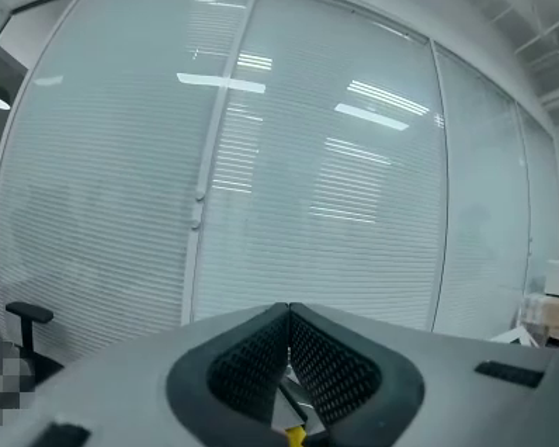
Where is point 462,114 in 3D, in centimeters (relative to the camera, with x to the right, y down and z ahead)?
(106.7, -60.7, 89.0)

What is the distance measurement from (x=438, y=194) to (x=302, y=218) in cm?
69.0

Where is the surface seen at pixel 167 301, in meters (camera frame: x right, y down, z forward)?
(-0.385, 0.276, 0.678)

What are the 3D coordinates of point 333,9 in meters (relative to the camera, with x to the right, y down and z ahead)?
(0.279, -1.108, 0.762)

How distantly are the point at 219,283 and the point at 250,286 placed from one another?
0.11 m

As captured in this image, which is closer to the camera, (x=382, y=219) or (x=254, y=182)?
(x=254, y=182)

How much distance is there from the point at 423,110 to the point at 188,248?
3.982ft

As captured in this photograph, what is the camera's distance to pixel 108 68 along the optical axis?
606 millimetres

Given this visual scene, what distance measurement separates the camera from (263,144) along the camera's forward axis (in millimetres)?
722

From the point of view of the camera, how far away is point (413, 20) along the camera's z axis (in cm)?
83.7

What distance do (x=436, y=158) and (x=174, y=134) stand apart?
115.0 centimetres

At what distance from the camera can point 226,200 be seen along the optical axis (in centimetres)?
70.6

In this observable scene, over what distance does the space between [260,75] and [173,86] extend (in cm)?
34.3

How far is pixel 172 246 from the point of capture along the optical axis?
0.68 meters

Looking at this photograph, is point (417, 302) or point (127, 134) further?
point (417, 302)

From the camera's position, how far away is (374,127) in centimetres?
79.3

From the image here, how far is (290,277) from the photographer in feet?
2.45

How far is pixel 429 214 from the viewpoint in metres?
0.84

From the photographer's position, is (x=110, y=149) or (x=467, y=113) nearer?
(x=110, y=149)

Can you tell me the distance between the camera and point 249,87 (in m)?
0.71

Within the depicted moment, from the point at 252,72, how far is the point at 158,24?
0.53 m
